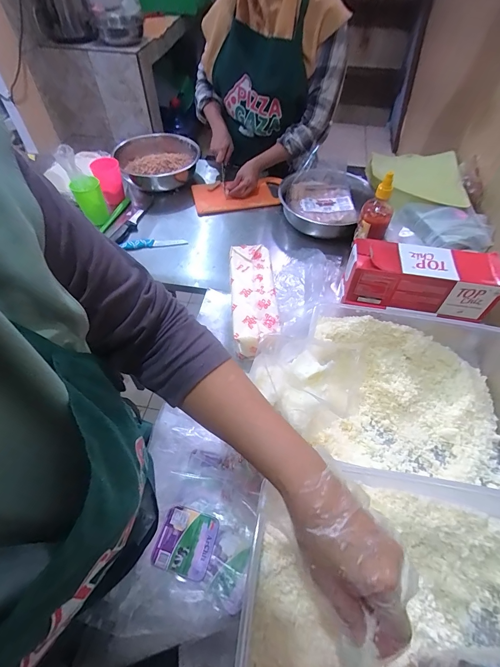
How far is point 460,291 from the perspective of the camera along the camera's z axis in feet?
1.916

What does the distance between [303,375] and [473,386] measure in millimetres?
348

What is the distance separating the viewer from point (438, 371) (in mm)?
615

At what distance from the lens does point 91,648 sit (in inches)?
15.55

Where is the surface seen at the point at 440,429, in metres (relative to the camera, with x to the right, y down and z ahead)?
(0.330, 0.167, 0.568)

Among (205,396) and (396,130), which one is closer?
(205,396)

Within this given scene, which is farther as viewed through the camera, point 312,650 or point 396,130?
point 396,130

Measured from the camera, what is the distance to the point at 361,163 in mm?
1510

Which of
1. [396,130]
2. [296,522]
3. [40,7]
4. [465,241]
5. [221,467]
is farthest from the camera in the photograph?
[396,130]

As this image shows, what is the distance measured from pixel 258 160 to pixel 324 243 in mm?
366

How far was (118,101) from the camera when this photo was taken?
65.16 inches

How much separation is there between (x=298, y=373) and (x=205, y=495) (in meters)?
0.239

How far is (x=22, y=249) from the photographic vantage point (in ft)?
0.655

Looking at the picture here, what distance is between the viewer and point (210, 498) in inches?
19.92

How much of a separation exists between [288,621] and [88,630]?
25.2cm

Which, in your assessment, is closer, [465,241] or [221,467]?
[221,467]

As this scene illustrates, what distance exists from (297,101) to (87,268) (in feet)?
2.983

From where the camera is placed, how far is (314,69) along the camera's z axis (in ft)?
2.876

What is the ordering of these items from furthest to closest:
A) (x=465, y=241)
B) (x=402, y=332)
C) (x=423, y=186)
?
1. (x=423, y=186)
2. (x=465, y=241)
3. (x=402, y=332)

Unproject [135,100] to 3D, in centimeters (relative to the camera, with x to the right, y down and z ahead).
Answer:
(-57.8, -117.9, 165.7)

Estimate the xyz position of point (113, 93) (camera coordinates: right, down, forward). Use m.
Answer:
(-0.678, -1.192, 1.627)

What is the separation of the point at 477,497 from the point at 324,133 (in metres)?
1.001

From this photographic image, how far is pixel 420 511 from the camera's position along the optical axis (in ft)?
1.262
